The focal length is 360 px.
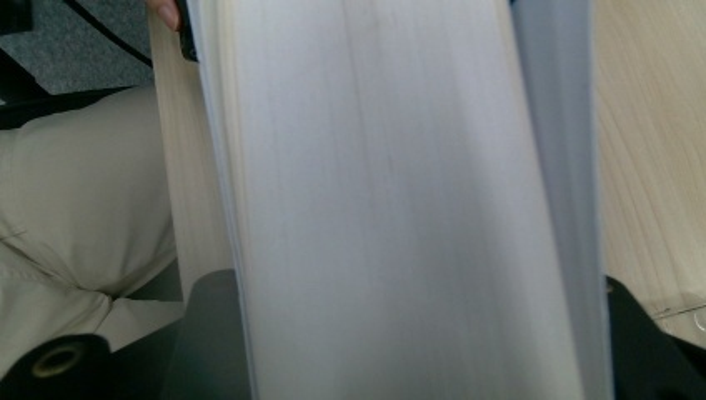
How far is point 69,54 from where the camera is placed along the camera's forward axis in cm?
101.4

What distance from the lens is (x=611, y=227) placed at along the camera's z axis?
0.282 m

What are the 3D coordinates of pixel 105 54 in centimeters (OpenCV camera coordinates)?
(-69.7, -41.0, 101.5)

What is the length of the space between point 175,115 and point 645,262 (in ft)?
1.282

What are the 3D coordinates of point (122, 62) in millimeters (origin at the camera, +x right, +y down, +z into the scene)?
(-647, -385, 1011)

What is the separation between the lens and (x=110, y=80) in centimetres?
100.1

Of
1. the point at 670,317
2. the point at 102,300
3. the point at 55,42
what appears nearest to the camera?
the point at 670,317

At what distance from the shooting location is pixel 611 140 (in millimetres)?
294

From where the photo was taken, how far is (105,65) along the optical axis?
100.9 centimetres

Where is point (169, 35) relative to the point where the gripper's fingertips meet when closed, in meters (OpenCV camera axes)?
(-0.167, -0.147, 0.197)

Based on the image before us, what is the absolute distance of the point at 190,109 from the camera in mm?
297

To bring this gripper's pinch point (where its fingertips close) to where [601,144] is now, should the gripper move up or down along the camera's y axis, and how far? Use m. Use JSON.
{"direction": "up", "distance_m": 0.052}

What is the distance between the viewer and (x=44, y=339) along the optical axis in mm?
320

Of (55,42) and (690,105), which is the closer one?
(690,105)

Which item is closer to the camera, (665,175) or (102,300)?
(665,175)

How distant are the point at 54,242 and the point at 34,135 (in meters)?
0.106

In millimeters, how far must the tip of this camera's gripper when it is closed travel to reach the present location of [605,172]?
265

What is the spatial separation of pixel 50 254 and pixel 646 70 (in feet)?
1.828

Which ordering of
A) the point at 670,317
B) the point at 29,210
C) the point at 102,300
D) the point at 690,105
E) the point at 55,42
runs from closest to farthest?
the point at 670,317 < the point at 690,105 < the point at 29,210 < the point at 102,300 < the point at 55,42

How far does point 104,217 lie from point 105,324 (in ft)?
0.361

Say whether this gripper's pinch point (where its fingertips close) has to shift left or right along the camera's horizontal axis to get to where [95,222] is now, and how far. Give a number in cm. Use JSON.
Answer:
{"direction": "left", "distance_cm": 25.4}

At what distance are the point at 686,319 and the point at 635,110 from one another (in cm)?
16.7

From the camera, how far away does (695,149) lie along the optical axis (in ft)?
0.963

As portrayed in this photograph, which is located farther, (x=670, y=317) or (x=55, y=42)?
(x=55, y=42)

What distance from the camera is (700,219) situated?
0.284m

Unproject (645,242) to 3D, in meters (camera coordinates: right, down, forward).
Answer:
(0.229, 0.034, 0.281)

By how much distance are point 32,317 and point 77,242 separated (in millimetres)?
71
